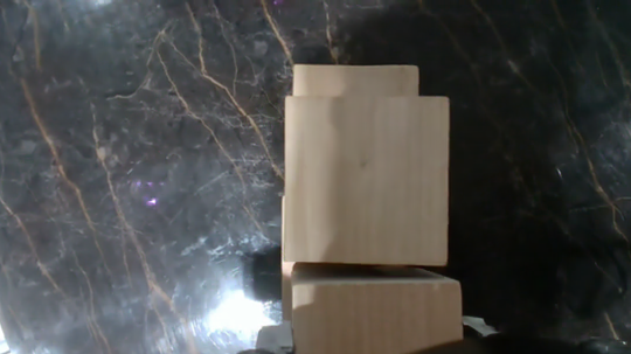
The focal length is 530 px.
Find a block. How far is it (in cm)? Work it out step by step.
Pixel: (367, 141)
Opposite edges: (365, 97), (365, 263)
Apparent size = 263 − 97 = 166 px
Actual size ≈ 5.9 cm
Distance from the camera = focal length × actual size ÷ apparent size = 530 × 5.9 ÷ 166 = 18.8 cm
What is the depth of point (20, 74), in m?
0.31
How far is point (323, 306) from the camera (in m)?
0.16
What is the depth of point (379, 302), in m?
0.15
